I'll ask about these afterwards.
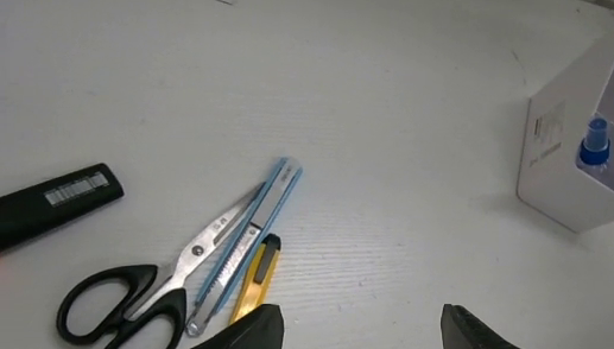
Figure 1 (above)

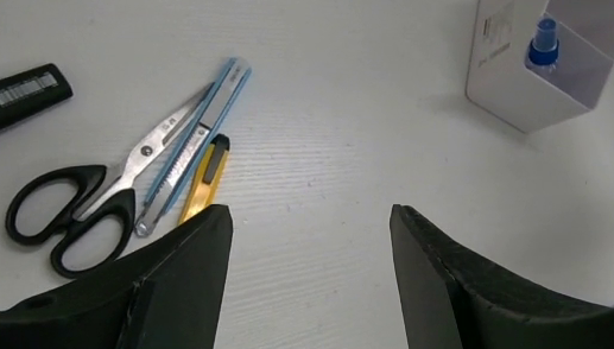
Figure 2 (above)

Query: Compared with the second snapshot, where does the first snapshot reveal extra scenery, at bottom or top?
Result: top
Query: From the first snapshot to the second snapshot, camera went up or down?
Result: down
